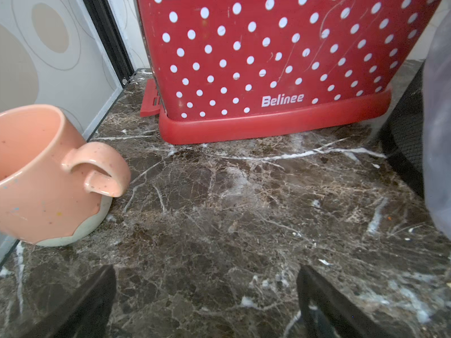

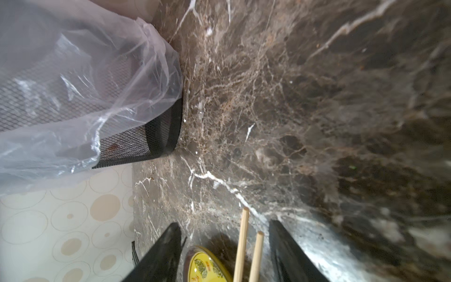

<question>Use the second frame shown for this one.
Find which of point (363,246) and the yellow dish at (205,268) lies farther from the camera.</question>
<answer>The more distant is the yellow dish at (205,268).</answer>
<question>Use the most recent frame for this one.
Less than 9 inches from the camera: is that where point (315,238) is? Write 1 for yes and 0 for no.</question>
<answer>1</answer>
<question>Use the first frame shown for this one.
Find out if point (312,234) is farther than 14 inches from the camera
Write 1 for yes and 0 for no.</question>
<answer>0</answer>
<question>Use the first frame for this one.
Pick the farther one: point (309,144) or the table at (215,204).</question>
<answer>Point (309,144) is further.</answer>
